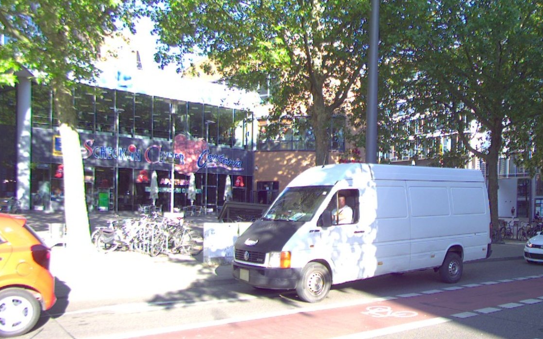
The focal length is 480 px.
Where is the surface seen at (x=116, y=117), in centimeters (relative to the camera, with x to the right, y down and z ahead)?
(-1198, -379, 4002)

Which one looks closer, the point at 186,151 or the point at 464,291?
the point at 464,291

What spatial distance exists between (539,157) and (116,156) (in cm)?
3354

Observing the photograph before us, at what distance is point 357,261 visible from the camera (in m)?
8.74

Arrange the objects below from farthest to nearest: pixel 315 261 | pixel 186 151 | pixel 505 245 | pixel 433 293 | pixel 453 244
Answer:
1. pixel 186 151
2. pixel 505 245
3. pixel 453 244
4. pixel 433 293
5. pixel 315 261

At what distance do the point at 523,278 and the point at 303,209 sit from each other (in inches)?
218

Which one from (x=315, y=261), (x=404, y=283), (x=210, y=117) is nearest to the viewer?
(x=315, y=261)

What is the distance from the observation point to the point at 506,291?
29.4ft

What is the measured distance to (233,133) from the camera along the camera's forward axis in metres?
46.3

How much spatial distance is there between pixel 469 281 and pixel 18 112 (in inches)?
1374

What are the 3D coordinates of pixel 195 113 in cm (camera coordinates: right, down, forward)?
(-758, -539, 5077)

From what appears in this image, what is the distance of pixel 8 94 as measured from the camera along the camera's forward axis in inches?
1621

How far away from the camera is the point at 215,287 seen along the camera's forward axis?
9.60 metres

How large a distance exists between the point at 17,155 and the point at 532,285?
35.5 m

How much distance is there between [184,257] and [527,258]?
1156cm

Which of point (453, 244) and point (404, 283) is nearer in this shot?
point (404, 283)

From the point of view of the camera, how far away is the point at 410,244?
31.4ft

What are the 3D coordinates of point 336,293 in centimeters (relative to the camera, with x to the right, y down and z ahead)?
(123, 224, 892)

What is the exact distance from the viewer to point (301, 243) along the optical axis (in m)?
8.10

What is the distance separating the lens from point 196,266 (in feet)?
38.1

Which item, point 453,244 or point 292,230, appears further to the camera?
point 453,244

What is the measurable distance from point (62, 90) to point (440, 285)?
1100 centimetres

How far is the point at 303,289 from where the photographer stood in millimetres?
8082
